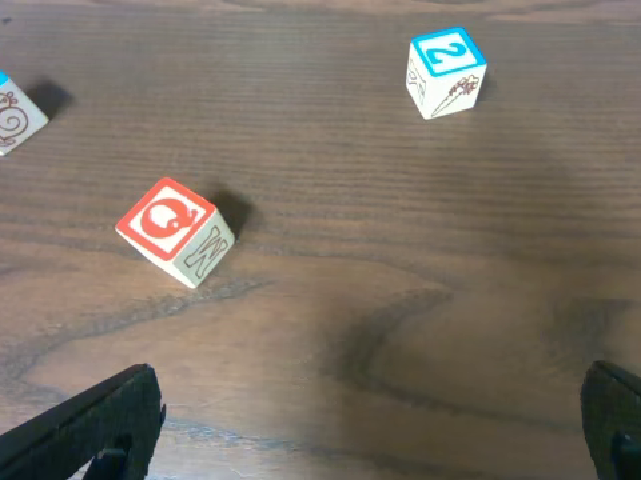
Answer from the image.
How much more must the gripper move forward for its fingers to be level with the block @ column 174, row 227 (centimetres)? That'd be 8.5 centimetres.
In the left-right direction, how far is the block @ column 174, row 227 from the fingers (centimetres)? Probably 7.6 centimetres to the left.
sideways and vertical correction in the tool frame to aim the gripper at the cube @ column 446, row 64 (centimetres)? It's 3.9 centimetres to the right and 6.1 centimetres up.
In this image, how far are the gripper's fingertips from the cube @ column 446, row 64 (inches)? I estimate 6.6 inches.
